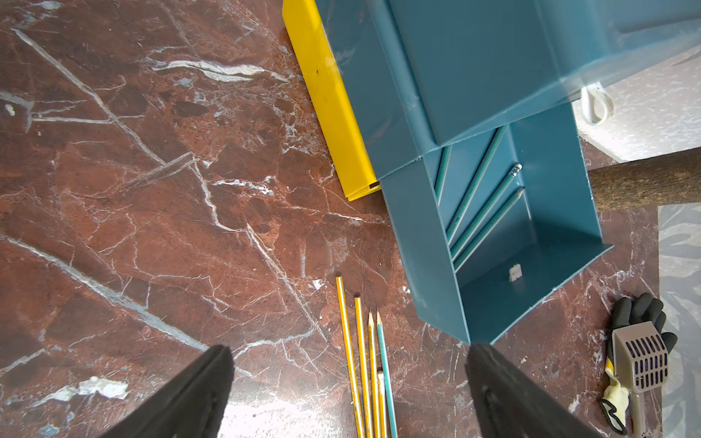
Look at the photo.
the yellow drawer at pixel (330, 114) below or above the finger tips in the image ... Above.
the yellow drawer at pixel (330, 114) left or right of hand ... Left.
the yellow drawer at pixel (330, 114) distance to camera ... 23.4 centimeters.
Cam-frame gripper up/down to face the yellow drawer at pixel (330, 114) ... Up.
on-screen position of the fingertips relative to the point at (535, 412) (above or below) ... Above.
